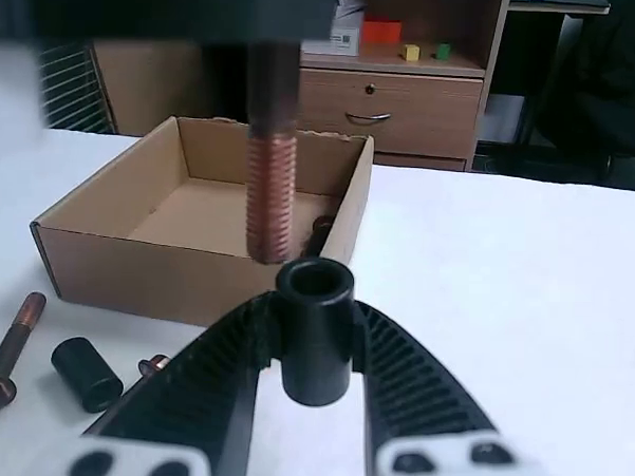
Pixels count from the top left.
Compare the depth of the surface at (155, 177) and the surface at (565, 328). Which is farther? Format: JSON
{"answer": "surface at (155, 177)"}
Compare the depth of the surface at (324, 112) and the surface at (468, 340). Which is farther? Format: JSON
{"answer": "surface at (324, 112)"}
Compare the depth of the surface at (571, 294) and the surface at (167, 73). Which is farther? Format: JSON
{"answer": "surface at (167, 73)"}
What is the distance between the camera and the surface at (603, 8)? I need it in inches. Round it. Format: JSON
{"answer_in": 52}
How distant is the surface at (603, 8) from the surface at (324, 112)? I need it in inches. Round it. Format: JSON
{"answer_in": 34}
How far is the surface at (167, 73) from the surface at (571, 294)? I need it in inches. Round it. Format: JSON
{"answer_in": 53}
